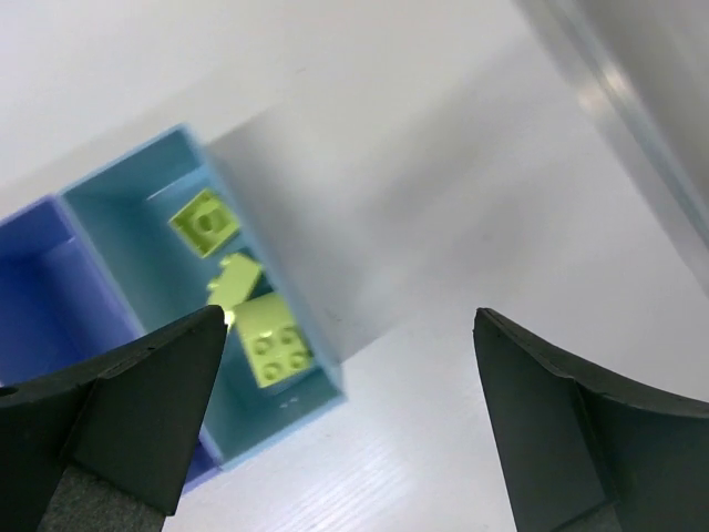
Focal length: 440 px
| farther from camera (the spot at (687,200) vs the light blue bin at (127,222)) | the spot at (687,200) |
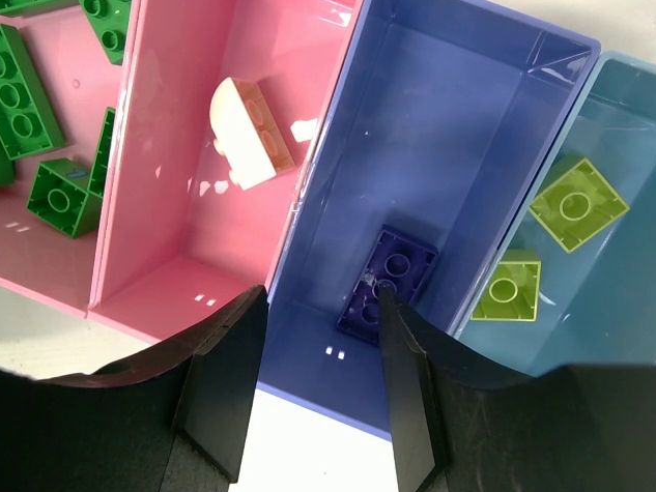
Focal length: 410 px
| farther from camera (the narrow pink bin at (172,278) vs the light blue bin at (618,102)) | the narrow pink bin |
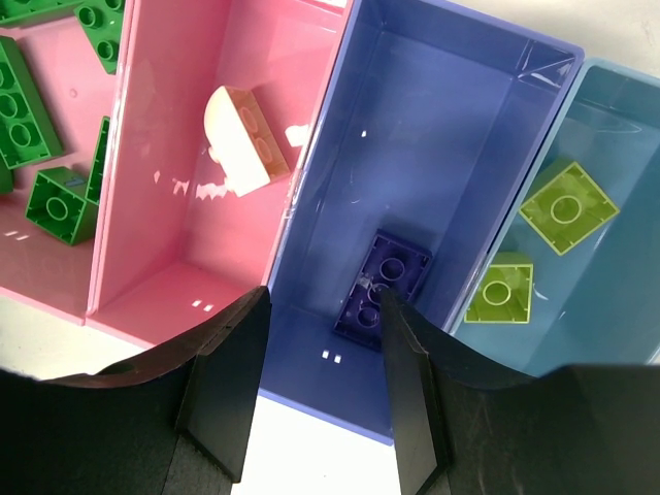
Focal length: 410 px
| farther from camera (the narrow pink bin at (197,279) vs the light blue bin at (619,299)) | the narrow pink bin |
